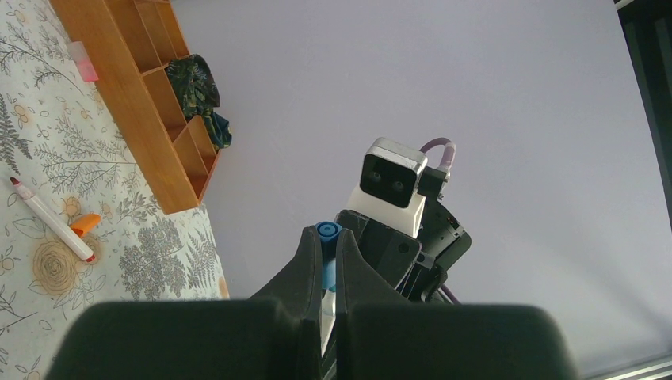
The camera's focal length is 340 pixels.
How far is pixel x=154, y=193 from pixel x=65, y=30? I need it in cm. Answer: around 19.6 centimeters
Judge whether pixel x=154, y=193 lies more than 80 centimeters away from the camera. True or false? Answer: false
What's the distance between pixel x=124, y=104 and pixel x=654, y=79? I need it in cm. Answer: around 205.8 centimeters
